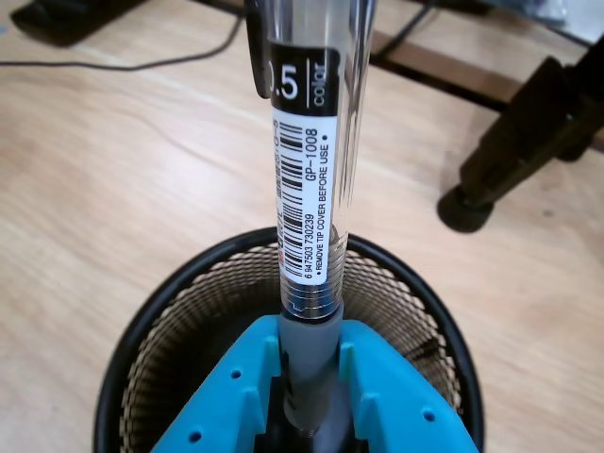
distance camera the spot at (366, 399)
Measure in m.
0.09
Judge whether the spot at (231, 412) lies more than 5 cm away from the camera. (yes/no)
yes
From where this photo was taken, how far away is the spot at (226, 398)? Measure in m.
0.09
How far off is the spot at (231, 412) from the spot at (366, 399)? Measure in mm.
38
